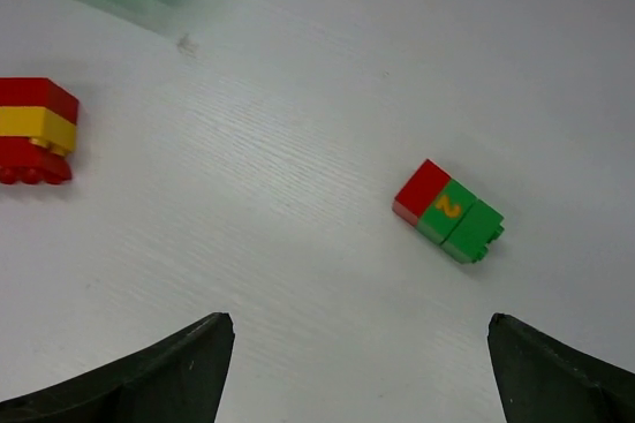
- Which way should a wrist camera swing, right or left, to re-center its view from the green brick at pixel <481, 227> to the yellow brick at pixel <32, 122>?
- left
- If the gripper was sweeping rightward in the camera view to line up with the yellow brick at pixel <32, 122> and stopped now, which describes its error, stopped short or overshot?
- overshot
- Should a person facing the camera turn left to look at the green brick at pixel <481, 227>?
- yes
